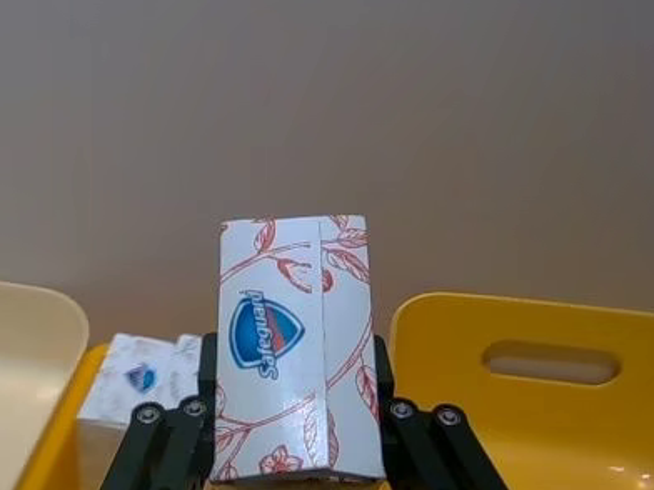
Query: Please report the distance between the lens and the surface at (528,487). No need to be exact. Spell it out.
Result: Four hundred thirty-one millimetres.
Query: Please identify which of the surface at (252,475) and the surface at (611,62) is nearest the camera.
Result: The surface at (252,475).
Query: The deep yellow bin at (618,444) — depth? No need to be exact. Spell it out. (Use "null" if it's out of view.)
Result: Four hundred forty-three millimetres.
